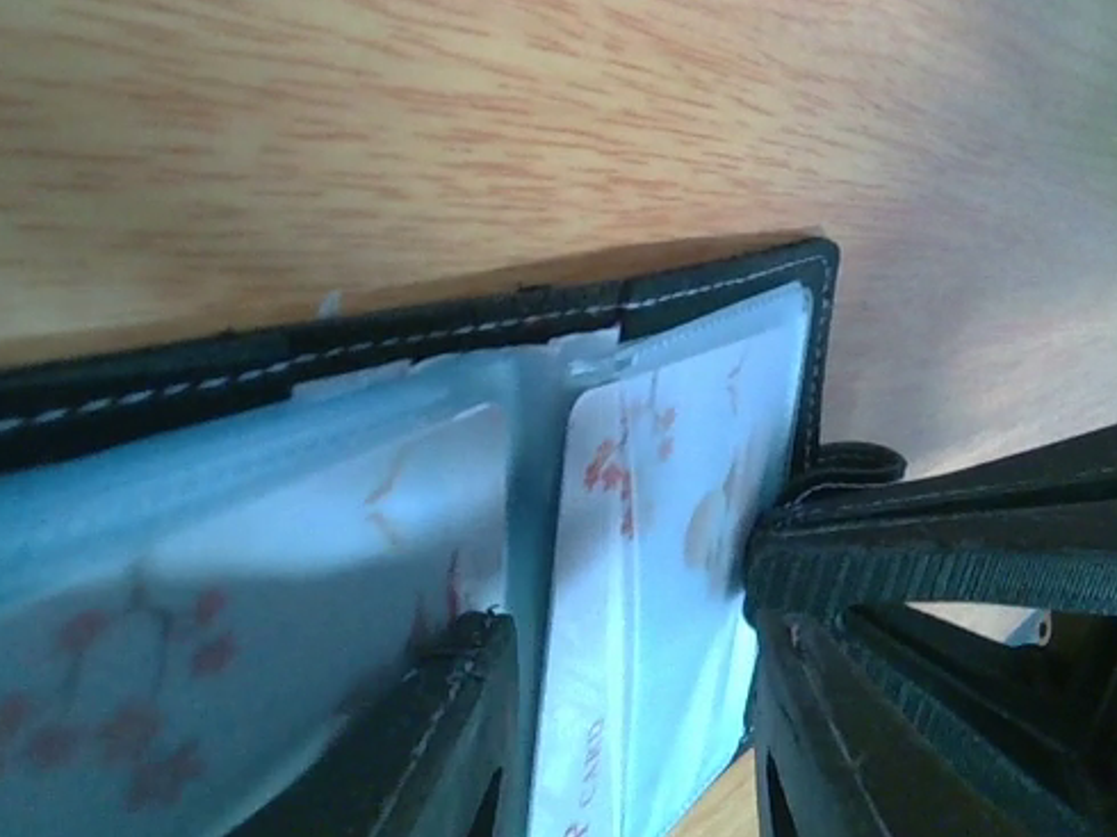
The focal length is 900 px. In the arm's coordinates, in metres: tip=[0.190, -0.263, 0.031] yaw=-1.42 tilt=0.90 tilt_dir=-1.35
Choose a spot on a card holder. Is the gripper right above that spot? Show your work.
Card holder: at (87, 491)
Where the gripper would land: (541, 606)
Offset right in the picture: about -0.041 m
Offset up in the picture: about 0.032 m
Picture right, in the arm's axes = (cos(yaw), sin(yaw)) = (cos(-1.42), sin(-1.42)) = (0.150, -0.989)
Picture up, in the arm's axes = (-sin(yaw), cos(yaw)) = (0.989, 0.150)
Move = offset right * picture right + offset up * picture up = -0.041 * (0.150, -0.989) + 0.032 * (0.989, 0.150) = (0.025, 0.045) m
New position = tip + move = (0.190, -0.263) + (0.025, 0.045) = (0.215, -0.218) m
Distance to move = sqrt(0.025^2 + 0.045^2) = 0.051 m
Lined up (within 0.02 m)? 0.051 >= 0.02, so no
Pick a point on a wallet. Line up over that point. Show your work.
Wallet: at (356, 605)
Where the gripper would land: (541, 606)
Offset right in the picture: about -0.022 m
Offset up in the picture: about 0.013 m
Picture right, in the arm's axes = (cos(yaw), sin(yaw)) = (cos(-1.42), sin(-1.42)) = (0.150, -0.989)
Picture up, in the arm's axes = (-sin(yaw), cos(yaw)) = (0.989, 0.150)
Move = offset right * picture right + offset up * picture up = -0.022 * (0.150, -0.989) + 0.013 * (0.989, 0.150) = (0.010, 0.024) m
New position = tip + move = (0.190, -0.263) + (0.010, 0.024) = (0.200, -0.239) m
Distance to move = sqrt(0.010^2 + 0.024^2) = 0.026 m
Lined up before the move (within 0.02 m)? 0.026 >= 0.02, so no
